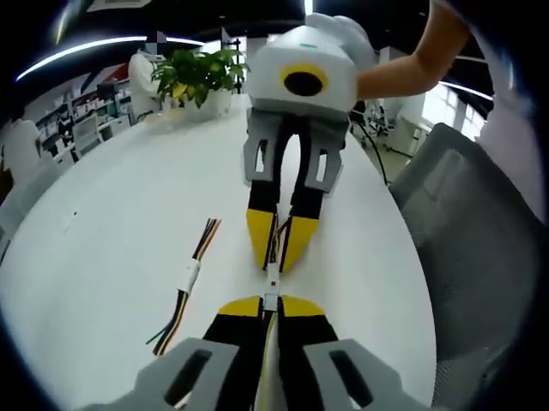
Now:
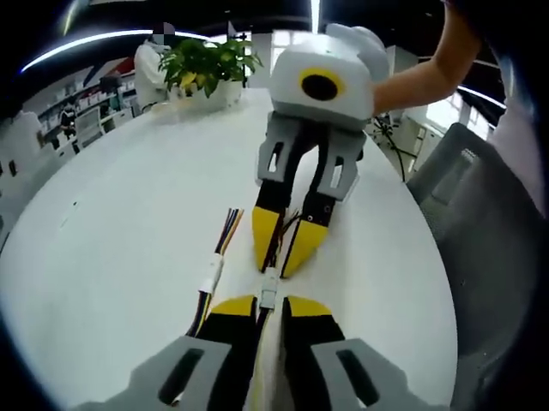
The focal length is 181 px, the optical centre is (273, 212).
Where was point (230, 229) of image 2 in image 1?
[207, 237]
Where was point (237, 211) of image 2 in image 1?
[215, 220]
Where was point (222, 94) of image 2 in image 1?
[213, 104]
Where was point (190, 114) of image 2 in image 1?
[182, 124]
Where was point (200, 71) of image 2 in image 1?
[190, 82]
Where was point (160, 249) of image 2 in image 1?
[149, 255]
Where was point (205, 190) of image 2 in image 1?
[189, 201]
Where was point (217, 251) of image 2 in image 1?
[194, 256]
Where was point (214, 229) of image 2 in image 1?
[194, 237]
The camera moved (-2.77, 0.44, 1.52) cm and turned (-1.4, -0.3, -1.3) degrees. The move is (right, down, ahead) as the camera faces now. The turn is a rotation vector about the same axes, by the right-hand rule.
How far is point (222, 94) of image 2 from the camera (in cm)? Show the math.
Match in image 1: (213, 104)
Lens distortion: too large to triangulate
Depth ≈ 51.8 cm
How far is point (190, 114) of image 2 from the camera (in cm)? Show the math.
Match in image 1: (182, 124)
Lens distortion: too large to triangulate
Depth ≈ 52.5 cm
